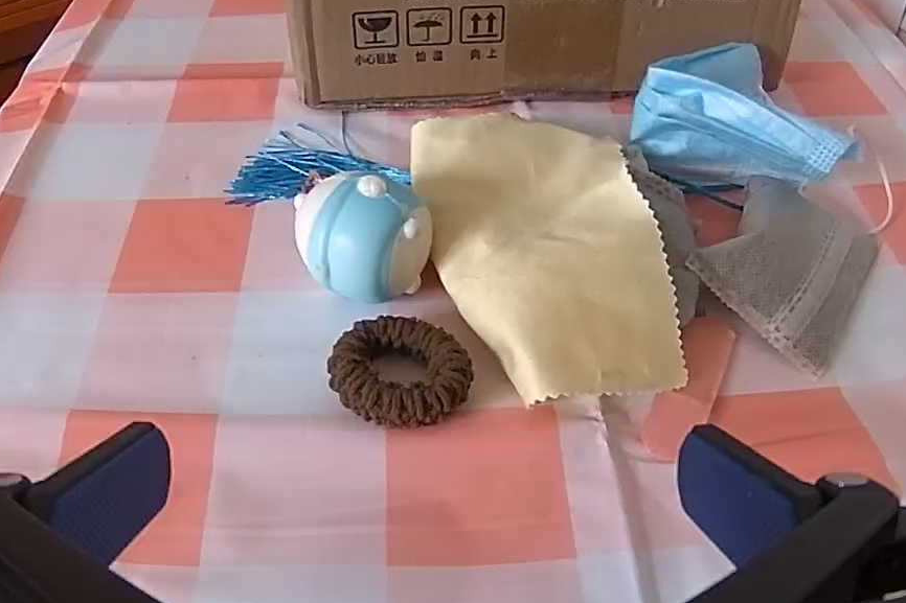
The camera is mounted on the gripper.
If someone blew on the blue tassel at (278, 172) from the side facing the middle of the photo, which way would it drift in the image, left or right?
left
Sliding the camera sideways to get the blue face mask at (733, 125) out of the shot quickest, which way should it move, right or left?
left
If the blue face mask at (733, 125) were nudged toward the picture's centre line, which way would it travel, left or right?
left
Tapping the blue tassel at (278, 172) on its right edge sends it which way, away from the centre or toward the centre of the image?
away from the centre
